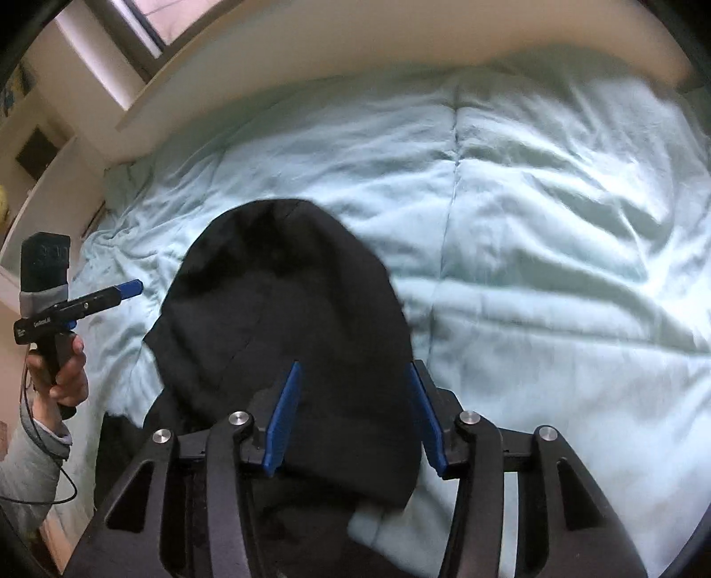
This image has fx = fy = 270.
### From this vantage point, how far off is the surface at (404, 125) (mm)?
It's roughly 251 mm from the lens.

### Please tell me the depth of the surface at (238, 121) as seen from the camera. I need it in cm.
Approximately 39.2 cm.

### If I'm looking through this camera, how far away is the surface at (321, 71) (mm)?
Estimated at 319 mm.

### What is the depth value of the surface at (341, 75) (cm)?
About 32.3 cm from the camera.

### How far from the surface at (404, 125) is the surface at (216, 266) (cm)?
Estimated: 23.6 cm.

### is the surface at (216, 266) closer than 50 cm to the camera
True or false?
True.

